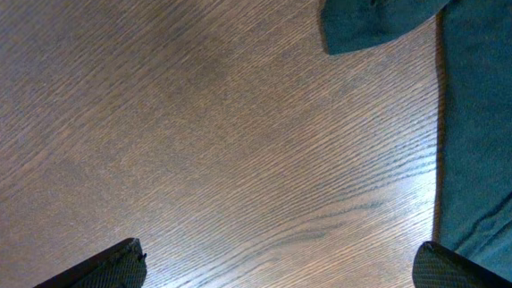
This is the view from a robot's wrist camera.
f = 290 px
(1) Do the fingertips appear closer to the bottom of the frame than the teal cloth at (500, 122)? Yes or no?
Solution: Yes
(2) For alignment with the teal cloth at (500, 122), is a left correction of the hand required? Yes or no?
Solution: No
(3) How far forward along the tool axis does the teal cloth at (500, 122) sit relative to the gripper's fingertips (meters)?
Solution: 0.115 m
